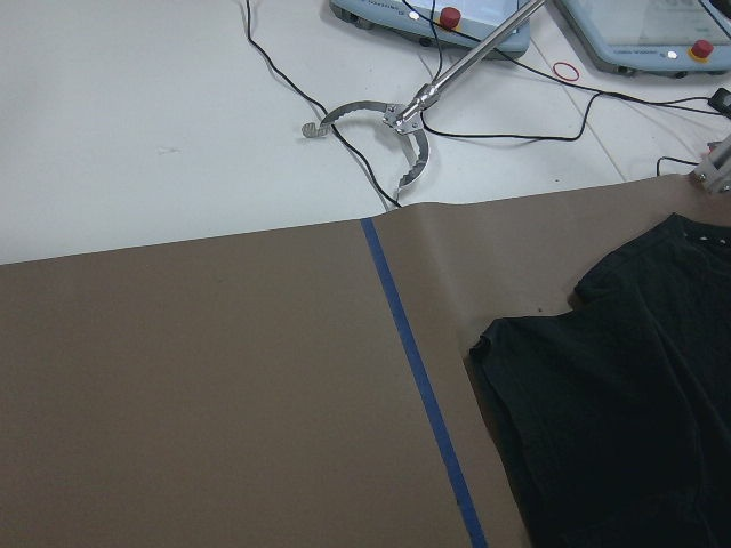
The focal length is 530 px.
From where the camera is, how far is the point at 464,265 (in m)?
0.453

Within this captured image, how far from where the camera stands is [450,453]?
368 millimetres

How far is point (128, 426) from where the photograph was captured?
342 mm

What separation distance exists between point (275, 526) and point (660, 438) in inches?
11.26

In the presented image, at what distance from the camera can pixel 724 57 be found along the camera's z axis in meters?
0.840

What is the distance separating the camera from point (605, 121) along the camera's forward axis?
30.02 inches

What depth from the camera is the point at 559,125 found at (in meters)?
0.742

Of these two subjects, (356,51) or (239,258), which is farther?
(356,51)

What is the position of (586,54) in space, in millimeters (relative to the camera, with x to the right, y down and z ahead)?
(349, -354, 841)

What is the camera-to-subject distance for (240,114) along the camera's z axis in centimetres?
64.6

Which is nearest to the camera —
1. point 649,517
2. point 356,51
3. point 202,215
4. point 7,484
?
point 7,484

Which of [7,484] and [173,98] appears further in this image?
[173,98]

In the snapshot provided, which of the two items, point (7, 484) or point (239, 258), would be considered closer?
point (7, 484)

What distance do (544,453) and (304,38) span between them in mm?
624

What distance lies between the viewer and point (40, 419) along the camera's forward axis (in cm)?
33.5

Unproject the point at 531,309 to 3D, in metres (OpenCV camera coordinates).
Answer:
(0.139, 0.028, 0.446)

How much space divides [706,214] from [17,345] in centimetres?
61.9

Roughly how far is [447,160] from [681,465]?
0.419 m

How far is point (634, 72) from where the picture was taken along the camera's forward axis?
0.834 meters

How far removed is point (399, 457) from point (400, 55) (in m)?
0.593

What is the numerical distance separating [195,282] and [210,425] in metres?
0.110

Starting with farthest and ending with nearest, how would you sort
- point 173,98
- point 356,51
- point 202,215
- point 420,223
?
point 356,51 → point 173,98 → point 202,215 → point 420,223

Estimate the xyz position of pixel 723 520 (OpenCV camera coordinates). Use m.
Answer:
(0.255, 0.174, 0.376)
